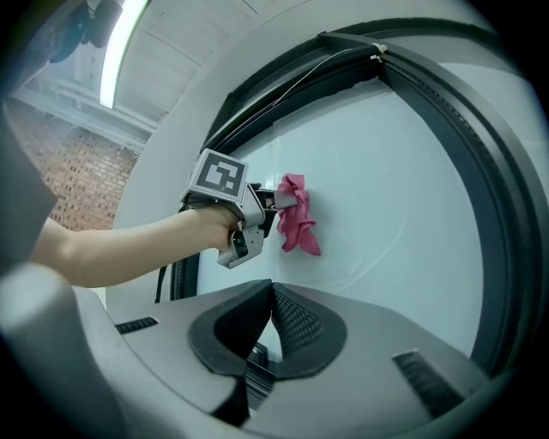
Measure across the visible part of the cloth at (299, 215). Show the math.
Actual span ~ 6.1 cm
Edge pixels: (279, 219), (310, 213)
Apparent span = sqrt((310 - 279)**2 + (219 - 213)**2) = 32 px
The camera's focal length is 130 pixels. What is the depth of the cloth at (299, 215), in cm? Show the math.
Distance = focal length * actual span / apparent span = 130 * 6.1 / 32 = 24.8 cm
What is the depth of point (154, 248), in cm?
12.2
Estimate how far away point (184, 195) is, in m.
0.153
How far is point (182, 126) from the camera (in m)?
0.575
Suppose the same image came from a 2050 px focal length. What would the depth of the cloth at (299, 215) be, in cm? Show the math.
Distance = focal length * actual span / apparent span = 2050 * 6.1 / 32 = 390.8 cm
